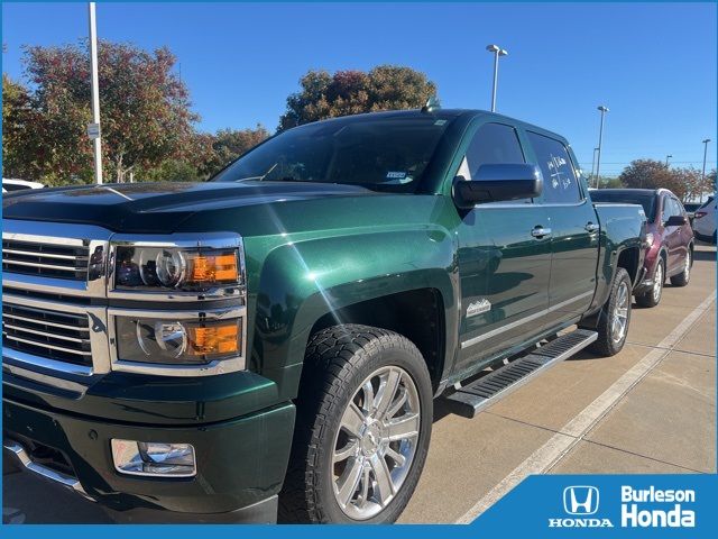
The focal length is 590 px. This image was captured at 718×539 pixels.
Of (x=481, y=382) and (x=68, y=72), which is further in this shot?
(x=68, y=72)

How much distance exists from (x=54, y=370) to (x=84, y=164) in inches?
519

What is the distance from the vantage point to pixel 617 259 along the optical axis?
17.5 feet

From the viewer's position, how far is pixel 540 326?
4031mm

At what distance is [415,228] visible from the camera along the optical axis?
105 inches

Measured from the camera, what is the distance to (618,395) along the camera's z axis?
451cm

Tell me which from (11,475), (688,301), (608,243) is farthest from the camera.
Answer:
(688,301)

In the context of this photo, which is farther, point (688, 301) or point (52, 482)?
point (688, 301)

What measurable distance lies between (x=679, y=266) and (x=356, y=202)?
936 cm

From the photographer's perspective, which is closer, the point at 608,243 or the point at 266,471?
the point at 266,471

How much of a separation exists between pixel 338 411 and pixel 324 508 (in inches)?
15.5

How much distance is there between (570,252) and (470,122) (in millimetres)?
1414

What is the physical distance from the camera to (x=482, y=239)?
3096mm

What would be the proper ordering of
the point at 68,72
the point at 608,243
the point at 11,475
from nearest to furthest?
the point at 11,475
the point at 608,243
the point at 68,72

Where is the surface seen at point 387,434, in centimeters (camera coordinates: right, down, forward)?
(13, 73, 261)

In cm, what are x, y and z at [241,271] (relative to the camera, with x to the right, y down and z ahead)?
(-39, 1, 194)

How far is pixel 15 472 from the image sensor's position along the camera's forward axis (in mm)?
3137

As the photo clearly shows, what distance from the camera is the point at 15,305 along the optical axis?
214 cm

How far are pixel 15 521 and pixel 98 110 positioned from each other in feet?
35.2

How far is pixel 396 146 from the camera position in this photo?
132 inches

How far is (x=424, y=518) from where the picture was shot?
279 centimetres

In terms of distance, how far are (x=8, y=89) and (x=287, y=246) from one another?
14372mm

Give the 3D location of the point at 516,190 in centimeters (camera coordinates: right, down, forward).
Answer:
(77, -39, 287)
